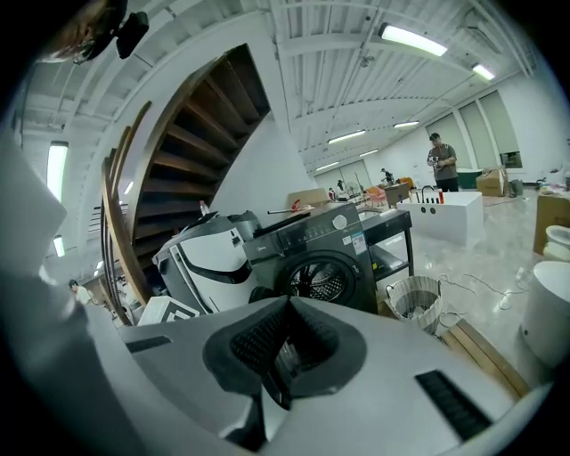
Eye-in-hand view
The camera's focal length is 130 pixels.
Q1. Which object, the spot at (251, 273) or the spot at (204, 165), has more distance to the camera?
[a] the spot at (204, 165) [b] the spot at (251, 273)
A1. [a] the spot at (204, 165)

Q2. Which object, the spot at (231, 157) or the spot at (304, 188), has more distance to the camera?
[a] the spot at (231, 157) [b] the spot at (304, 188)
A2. [b] the spot at (304, 188)

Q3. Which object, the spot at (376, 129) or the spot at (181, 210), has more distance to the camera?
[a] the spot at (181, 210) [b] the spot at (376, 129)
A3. [b] the spot at (376, 129)

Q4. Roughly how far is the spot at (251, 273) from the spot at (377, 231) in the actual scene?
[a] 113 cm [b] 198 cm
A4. [a] 113 cm

